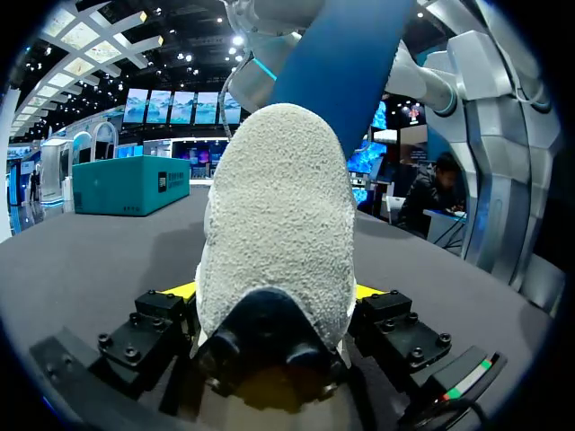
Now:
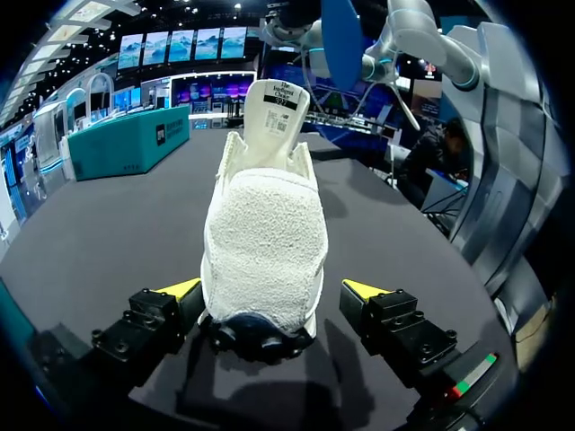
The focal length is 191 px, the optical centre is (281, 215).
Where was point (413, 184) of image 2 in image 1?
[413, 230]
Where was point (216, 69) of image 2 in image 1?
[214, 135]
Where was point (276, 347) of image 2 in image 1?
[309, 360]
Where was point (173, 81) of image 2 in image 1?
[174, 143]
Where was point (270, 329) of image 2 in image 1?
[300, 321]
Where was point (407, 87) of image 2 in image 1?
[394, 139]
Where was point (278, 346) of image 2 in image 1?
[311, 357]
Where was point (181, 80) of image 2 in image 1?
[181, 143]
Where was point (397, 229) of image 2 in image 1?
[409, 257]
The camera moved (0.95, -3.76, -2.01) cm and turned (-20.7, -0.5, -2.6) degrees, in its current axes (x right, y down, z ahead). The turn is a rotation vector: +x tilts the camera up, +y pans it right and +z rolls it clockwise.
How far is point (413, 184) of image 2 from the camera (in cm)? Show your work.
In image 1: (413, 230)
Lens distortion: too large to triangulate
Depth ≈ 122.4 cm
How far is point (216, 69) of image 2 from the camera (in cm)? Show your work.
In image 1: (214, 135)
Lens distortion: too large to triangulate
Depth ≈ 413.6 cm
